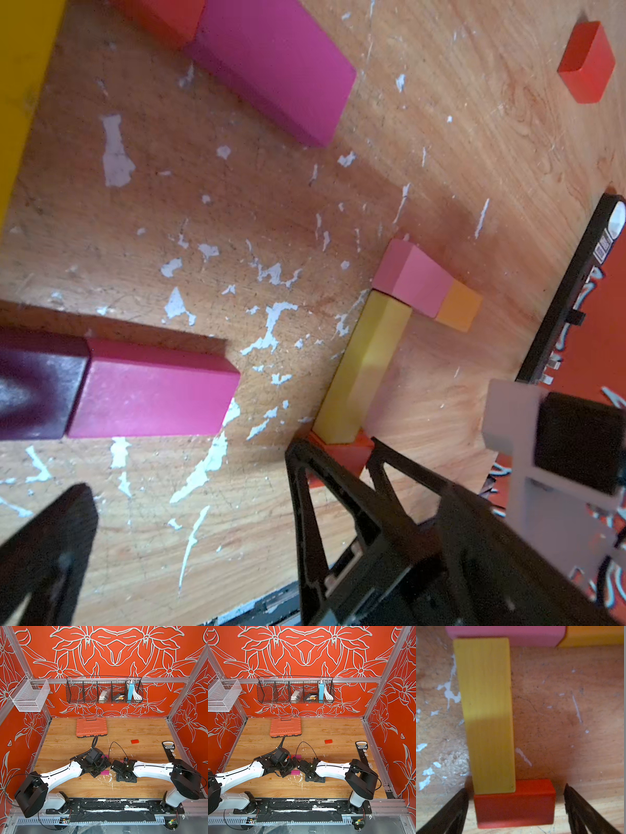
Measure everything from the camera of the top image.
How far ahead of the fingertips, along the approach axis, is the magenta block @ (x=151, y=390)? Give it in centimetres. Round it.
4
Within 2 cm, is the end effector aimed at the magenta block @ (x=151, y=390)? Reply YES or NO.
NO
